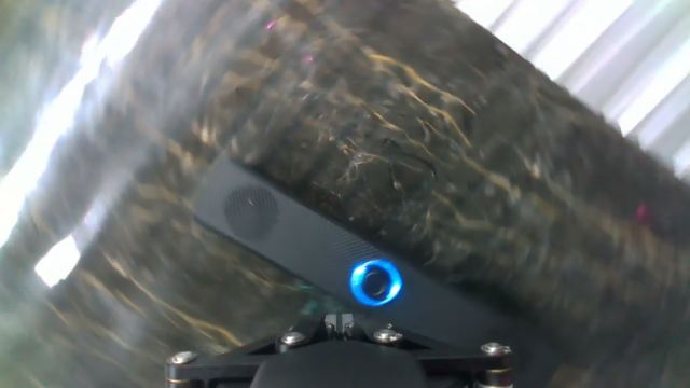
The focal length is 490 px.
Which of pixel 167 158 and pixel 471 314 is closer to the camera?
pixel 471 314

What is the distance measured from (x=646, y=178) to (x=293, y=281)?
1.061 ft

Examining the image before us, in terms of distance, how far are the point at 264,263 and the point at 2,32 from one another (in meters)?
0.316

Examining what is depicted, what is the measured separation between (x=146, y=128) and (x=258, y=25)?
13.8 cm

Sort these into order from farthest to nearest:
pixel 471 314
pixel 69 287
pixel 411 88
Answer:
pixel 69 287, pixel 411 88, pixel 471 314

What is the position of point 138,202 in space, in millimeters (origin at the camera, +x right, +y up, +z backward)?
(-193, -11, -449)

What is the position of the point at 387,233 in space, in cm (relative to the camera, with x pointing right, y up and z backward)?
(3.6, -4.0, -44.1)

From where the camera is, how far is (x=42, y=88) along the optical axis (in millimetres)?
443

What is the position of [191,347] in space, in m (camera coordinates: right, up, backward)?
(-0.148, -0.149, -0.460)

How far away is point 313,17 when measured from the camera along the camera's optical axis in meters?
0.424

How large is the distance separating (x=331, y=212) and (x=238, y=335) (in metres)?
0.146

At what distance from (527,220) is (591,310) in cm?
10.0

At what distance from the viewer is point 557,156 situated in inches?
16.75

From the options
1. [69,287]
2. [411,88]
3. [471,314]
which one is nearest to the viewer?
[471,314]

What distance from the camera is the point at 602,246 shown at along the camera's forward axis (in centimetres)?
43.2

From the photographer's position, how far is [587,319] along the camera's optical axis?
17.30 inches

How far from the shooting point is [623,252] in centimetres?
43.1

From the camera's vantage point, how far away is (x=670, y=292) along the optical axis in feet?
1.421

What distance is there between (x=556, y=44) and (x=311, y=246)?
10.62 inches

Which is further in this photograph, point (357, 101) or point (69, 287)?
point (69, 287)

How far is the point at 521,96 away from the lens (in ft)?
1.384

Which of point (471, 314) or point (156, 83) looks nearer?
point (471, 314)

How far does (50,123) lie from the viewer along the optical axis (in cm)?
44.6
